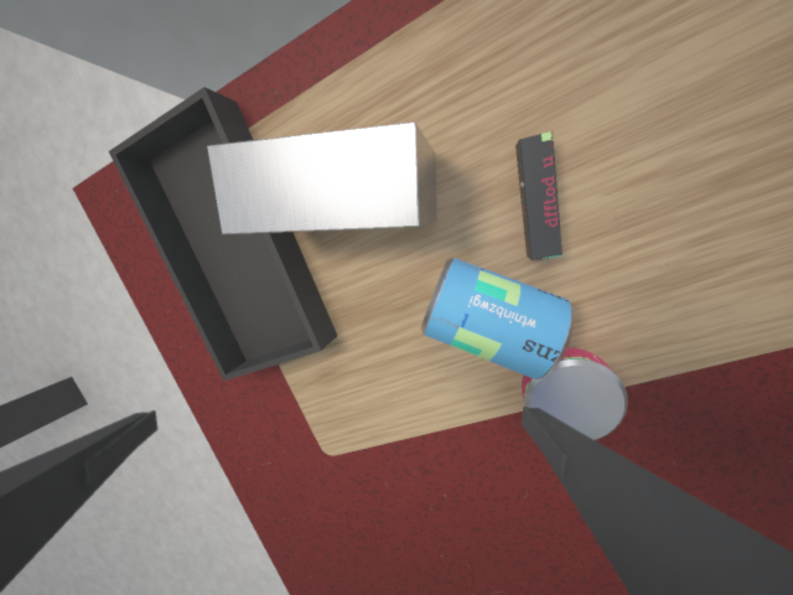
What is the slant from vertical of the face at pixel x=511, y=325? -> about 76°
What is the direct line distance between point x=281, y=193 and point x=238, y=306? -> about 208 mm
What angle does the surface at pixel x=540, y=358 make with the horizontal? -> about 12°
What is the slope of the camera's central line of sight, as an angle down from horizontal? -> about 71°
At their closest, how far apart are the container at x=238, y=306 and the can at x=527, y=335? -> about 106 mm
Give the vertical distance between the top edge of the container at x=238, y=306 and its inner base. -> about 36 mm
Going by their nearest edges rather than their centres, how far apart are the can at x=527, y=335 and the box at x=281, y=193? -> about 35 mm
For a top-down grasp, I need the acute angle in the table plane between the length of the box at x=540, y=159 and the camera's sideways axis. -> about 79°
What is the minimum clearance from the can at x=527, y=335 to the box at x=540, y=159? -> about 20 mm
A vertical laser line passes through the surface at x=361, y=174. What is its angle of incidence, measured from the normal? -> about 0°
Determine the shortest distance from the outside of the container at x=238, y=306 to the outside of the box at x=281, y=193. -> about 7 mm
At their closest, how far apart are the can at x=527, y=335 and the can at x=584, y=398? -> about 4 mm
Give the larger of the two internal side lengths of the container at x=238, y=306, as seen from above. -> about 249 mm
